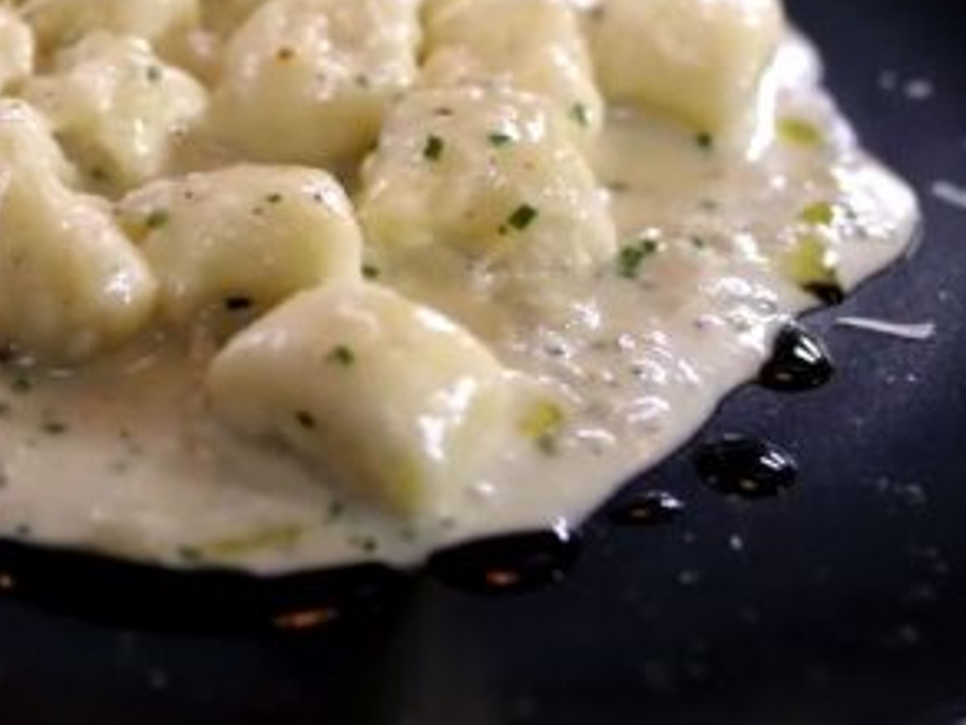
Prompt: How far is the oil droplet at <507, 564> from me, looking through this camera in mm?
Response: 381 millimetres

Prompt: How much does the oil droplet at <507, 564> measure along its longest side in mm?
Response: 16 millimetres

